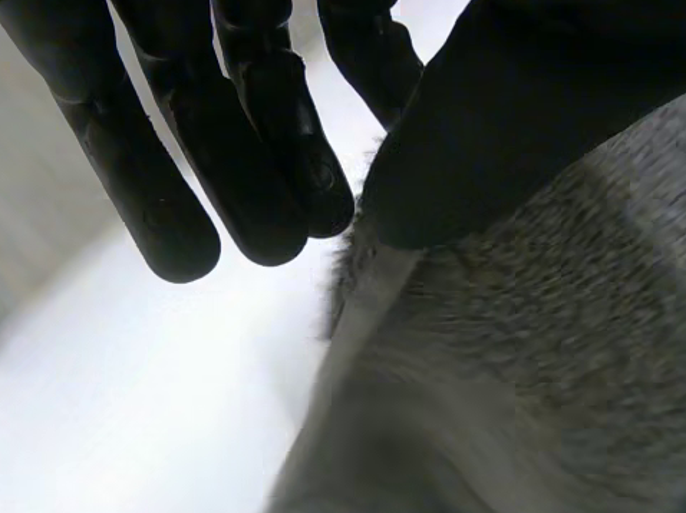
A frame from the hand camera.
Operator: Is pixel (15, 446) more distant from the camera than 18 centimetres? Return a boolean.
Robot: True
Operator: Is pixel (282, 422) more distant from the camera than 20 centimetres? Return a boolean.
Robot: True
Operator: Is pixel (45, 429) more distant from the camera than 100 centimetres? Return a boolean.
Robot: False
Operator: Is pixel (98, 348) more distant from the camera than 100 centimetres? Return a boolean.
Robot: False
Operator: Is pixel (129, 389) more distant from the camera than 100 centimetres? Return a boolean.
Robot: False
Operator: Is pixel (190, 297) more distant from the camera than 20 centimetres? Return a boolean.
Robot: True
